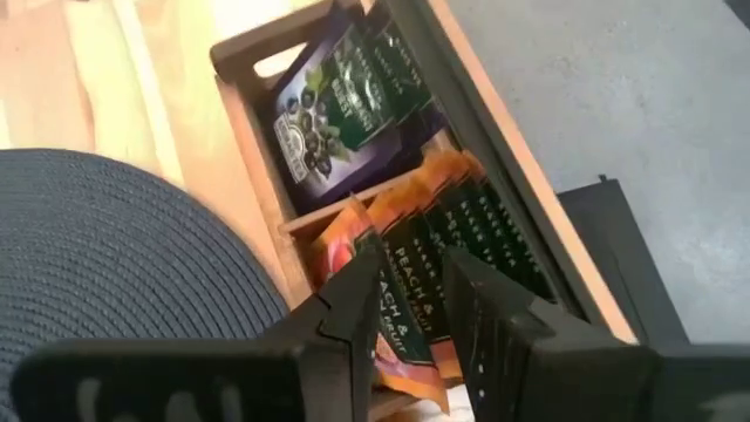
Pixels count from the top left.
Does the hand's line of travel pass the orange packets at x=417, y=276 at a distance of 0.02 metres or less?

yes

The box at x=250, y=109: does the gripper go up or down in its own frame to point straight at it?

It's up.

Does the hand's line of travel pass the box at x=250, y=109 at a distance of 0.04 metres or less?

no

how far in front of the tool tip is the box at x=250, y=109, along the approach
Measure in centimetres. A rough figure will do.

About 9 centimetres along the axis.

